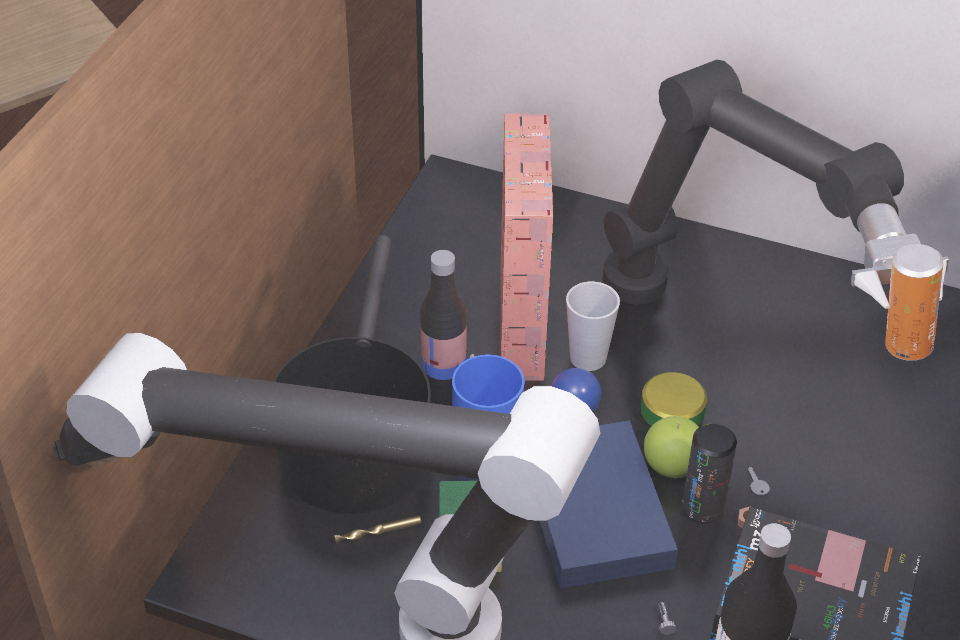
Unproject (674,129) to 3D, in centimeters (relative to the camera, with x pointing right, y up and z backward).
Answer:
(24.0, 23.5, -198.0)

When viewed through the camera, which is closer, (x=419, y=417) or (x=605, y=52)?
(x=419, y=417)

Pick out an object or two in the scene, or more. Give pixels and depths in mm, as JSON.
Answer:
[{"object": "can", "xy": [673, 398], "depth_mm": 2098}, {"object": "box", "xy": [526, 242], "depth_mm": 1986}]

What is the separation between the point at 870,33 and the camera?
6.811 feet

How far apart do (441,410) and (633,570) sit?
451 mm

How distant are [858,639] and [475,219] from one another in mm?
893

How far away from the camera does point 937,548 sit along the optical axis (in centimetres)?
197.3

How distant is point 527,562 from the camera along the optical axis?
195.2 cm

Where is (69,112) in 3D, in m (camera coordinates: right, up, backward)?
(-0.445, 0.225, -1.735)

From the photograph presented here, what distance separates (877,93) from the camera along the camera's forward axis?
6.997 ft

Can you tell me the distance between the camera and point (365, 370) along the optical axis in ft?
6.88

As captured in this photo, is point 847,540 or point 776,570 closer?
point 776,570

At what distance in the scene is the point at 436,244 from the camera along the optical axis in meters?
2.36

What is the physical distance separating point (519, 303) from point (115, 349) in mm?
566

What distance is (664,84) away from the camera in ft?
6.43

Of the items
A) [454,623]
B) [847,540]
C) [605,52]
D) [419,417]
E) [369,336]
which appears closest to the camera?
[419,417]

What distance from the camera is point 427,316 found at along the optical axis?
2.04 metres

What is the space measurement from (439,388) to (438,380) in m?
0.01
